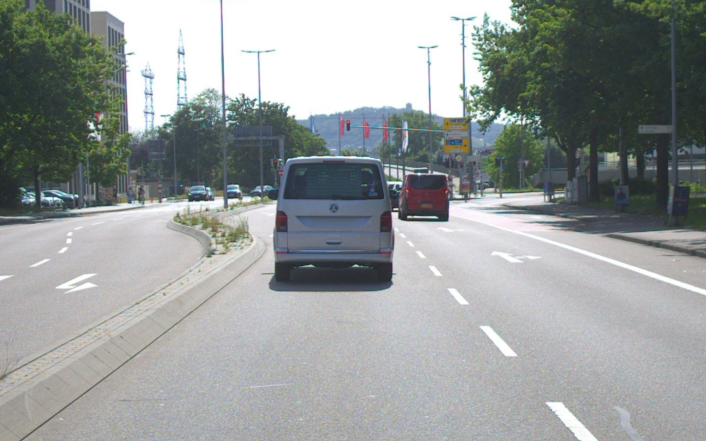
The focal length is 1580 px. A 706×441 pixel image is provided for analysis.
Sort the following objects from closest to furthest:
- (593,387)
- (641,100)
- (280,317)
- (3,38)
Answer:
1. (593,387)
2. (280,317)
3. (641,100)
4. (3,38)

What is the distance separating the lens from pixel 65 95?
78.2 metres

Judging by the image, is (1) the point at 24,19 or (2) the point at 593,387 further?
(1) the point at 24,19

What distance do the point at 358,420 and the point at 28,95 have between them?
67735 millimetres

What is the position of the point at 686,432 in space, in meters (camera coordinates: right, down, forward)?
(2.11, 1.33, 9.97)

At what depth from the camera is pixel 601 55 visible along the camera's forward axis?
201 feet

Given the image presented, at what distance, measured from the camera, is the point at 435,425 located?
1025cm

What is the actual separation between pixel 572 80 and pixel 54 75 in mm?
25069

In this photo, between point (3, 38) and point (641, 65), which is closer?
point (641, 65)

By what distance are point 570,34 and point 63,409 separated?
163 ft

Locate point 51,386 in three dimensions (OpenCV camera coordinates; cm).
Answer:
(-205, 113, 1077)

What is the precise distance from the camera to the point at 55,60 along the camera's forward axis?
249 feet

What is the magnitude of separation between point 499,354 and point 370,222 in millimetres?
9147

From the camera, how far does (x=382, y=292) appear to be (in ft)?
73.0

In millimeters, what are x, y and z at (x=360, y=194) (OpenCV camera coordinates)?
(115, -385, 23417)

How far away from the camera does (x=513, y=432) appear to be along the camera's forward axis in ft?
32.4

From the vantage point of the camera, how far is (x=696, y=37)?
1974 inches

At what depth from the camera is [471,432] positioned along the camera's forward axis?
9.84 meters

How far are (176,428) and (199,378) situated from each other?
255 cm

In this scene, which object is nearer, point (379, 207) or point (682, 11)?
point (379, 207)

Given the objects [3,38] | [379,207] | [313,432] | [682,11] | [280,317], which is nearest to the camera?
[313,432]

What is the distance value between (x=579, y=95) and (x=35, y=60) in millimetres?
27400

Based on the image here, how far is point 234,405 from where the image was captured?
11.0 meters
